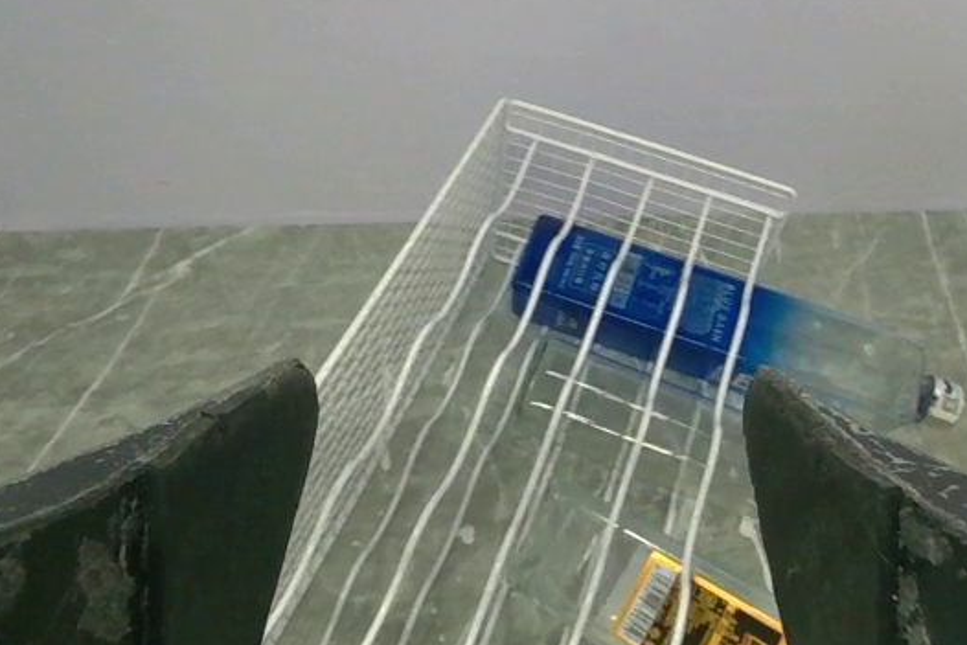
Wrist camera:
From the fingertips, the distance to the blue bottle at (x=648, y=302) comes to 37.9 cm.
